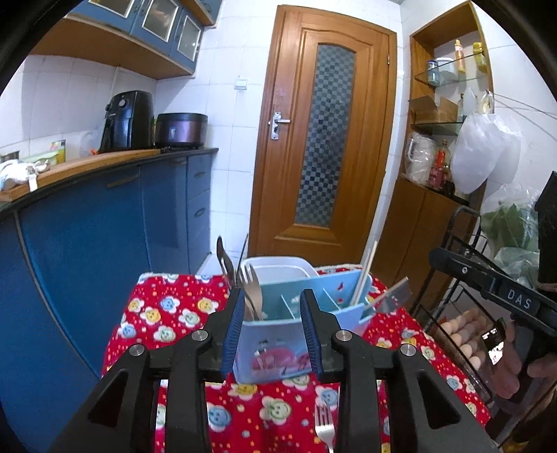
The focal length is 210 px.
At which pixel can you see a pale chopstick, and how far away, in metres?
(363, 275), 0.286 metres

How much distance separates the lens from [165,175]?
77.2 cm

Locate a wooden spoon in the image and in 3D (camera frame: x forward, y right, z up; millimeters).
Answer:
(256, 291), at (235, -20, -58)

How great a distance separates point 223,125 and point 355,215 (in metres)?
1.08

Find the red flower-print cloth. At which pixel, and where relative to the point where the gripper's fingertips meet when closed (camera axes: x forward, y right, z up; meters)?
(181,313), offset (0.218, -0.169, -0.101)

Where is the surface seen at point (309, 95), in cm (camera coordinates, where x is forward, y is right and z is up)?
(111.1, 21.7, 88.8)

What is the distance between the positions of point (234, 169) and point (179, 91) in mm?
715

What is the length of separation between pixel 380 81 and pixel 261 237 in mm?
1405

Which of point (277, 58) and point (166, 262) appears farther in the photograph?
point (277, 58)

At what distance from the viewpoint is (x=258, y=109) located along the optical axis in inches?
46.56

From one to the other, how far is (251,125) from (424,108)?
107.9 centimetres

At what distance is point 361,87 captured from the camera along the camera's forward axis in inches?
41.81

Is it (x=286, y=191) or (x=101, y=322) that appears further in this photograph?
(x=286, y=191)

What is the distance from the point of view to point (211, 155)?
1.26m

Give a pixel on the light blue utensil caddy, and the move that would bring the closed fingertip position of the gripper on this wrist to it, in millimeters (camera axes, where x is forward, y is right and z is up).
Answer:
[275,352], offset (83, 2, -89)

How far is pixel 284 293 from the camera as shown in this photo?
0.859 ft

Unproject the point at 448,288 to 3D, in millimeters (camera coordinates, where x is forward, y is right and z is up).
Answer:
(653, 714, -204)

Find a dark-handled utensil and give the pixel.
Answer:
(225,261)

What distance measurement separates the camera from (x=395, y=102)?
1077 mm

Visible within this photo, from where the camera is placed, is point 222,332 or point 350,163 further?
point 350,163

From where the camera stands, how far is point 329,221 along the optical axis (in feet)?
4.81

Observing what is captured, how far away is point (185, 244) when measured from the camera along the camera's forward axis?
110.2 cm

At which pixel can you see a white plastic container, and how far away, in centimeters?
(278, 267), 40.9 centimeters
